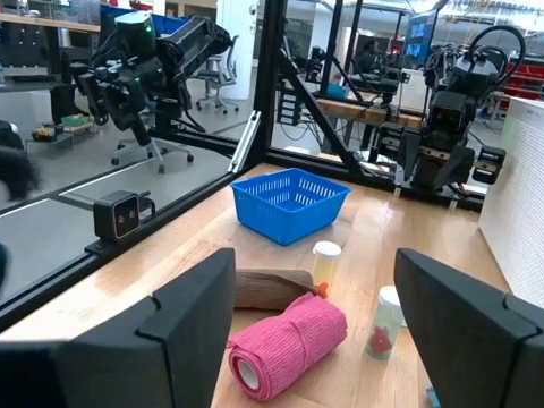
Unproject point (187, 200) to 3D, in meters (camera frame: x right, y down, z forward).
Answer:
(-0.128, -0.006, 0.567)

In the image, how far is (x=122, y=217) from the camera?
0.42 m

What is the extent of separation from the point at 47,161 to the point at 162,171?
89.4 cm

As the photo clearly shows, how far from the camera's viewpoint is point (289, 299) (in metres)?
0.34

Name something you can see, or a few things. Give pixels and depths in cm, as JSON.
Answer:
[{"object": "pink roll", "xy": [287, 339], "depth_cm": 26.2}]

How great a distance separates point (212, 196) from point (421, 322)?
54.2 centimetres

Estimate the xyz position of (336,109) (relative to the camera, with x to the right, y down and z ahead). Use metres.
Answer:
(0.353, -0.520, 2.009)

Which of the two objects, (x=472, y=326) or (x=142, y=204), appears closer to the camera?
(x=472, y=326)

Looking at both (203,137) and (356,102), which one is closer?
(203,137)

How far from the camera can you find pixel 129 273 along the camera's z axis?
0.39 meters

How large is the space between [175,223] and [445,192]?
0.51 metres

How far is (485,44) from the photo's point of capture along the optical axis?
54.4 centimetres

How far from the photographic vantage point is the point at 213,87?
18.441 feet

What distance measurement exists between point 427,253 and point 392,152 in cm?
18.9

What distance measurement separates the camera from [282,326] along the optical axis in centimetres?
27.1

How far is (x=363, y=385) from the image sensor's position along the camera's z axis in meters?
0.29

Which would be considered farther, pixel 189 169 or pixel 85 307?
pixel 189 169

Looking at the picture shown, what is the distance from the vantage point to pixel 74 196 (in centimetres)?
255.5
